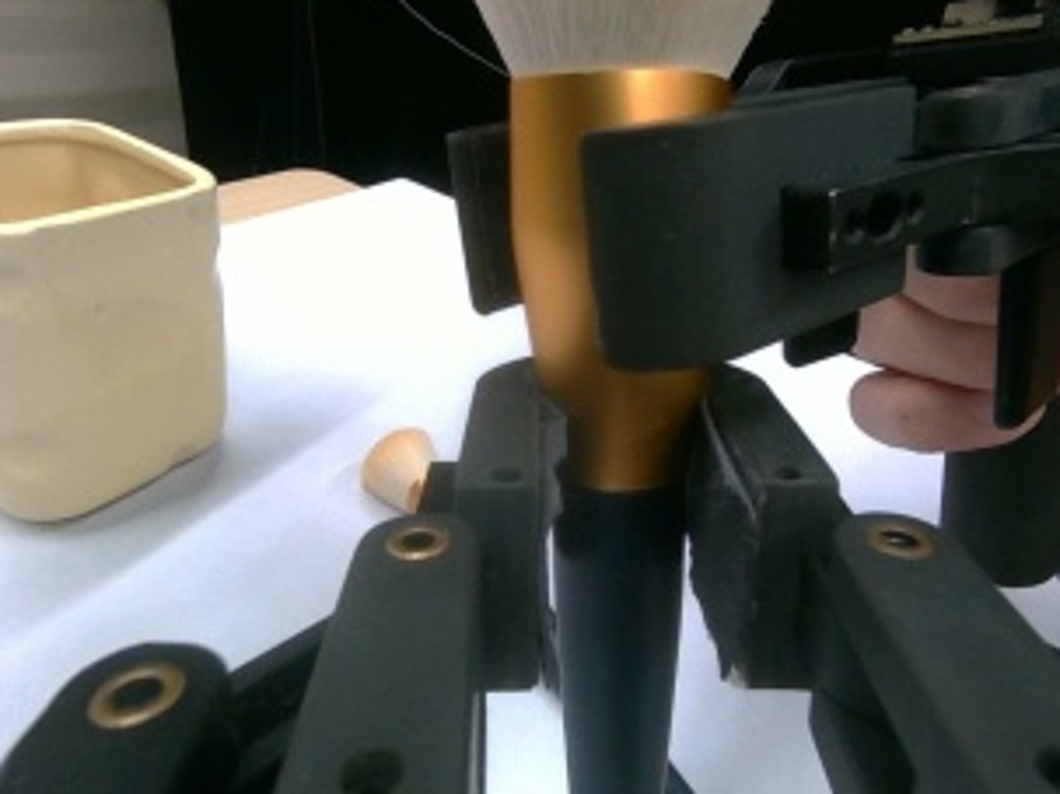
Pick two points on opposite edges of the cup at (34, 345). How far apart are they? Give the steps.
Physical size ≈ 13.3 cm
Edge pixels: (16, 125), (49, 519)
Size in pixels = √((49 - 16)² + (519 - 125)²) = 395 px
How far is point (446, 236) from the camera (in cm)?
52.0
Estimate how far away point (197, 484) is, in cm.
28.0
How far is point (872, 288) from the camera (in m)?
0.09
